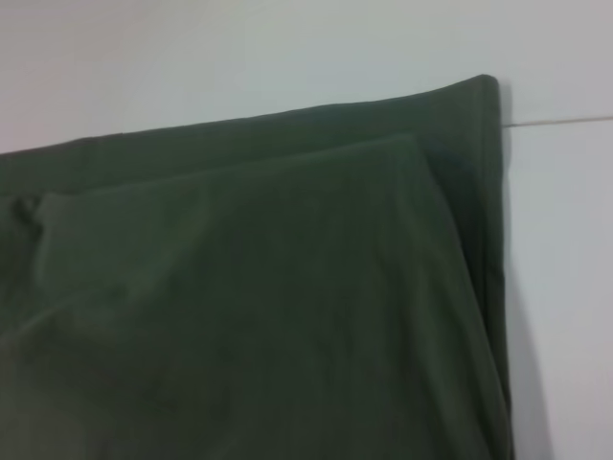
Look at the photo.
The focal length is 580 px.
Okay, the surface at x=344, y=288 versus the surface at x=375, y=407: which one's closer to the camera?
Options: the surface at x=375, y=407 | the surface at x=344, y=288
the surface at x=375, y=407
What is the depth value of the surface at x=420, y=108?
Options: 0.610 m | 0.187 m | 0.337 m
0.337 m
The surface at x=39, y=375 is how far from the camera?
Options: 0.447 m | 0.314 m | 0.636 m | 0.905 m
0.314 m
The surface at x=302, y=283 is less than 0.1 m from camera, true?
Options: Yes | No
No
